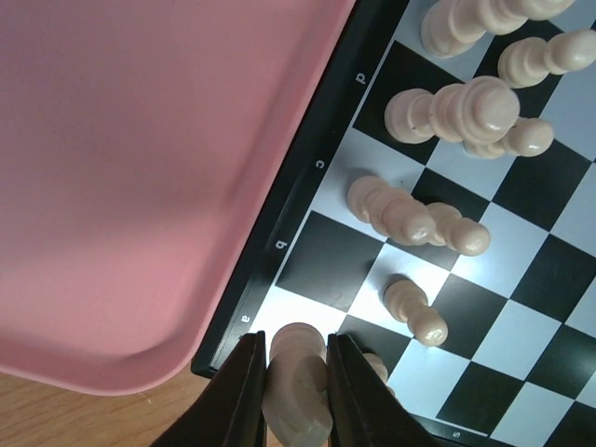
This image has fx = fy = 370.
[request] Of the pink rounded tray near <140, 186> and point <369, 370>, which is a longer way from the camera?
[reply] The pink rounded tray near <140, 186>
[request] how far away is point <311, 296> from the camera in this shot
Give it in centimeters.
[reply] About 13.8 centimeters
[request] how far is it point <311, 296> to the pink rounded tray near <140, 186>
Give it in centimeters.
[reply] About 7.5 centimeters
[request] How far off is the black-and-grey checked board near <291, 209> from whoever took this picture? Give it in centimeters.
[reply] About 12.9 centimeters
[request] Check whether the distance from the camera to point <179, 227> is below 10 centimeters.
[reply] No
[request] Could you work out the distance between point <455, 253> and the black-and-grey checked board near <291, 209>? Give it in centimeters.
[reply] About 6.8 centimeters
